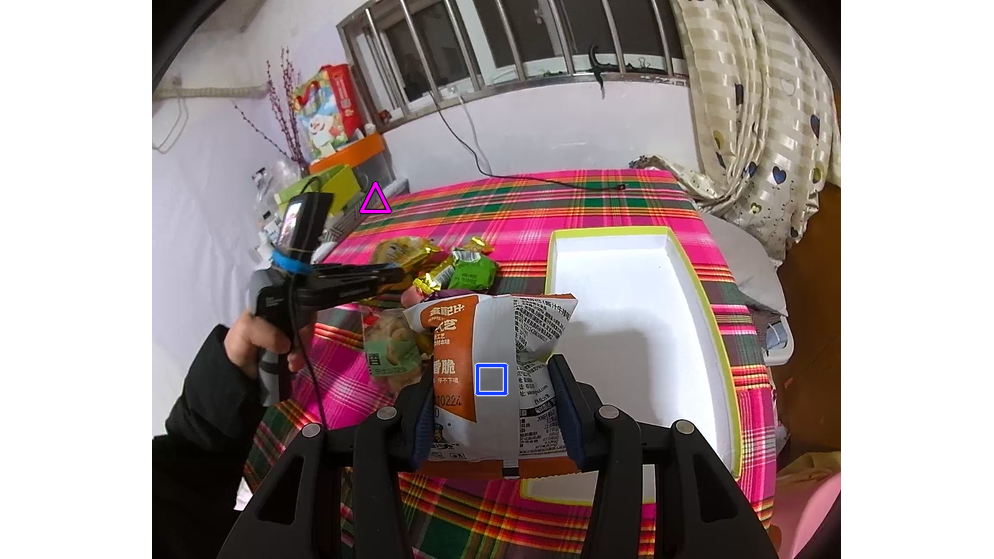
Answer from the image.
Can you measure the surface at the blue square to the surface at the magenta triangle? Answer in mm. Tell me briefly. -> It's about 856 millimeters.
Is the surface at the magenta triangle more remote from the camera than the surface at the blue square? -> yes
